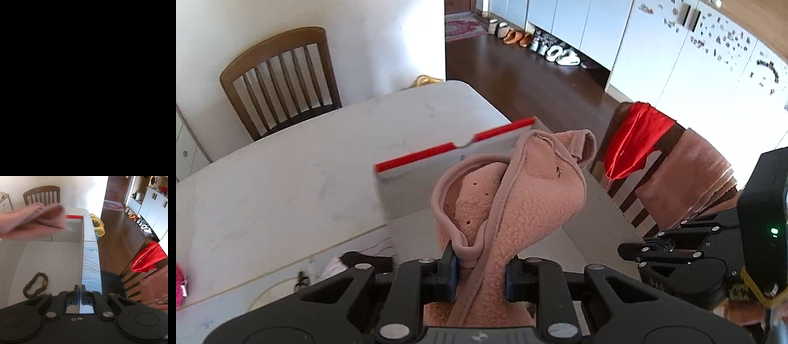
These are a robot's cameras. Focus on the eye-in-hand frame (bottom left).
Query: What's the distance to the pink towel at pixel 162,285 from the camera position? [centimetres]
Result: 26.2
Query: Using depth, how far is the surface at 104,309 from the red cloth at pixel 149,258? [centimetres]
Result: 40.7
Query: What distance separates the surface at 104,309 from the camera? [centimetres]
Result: 6.2
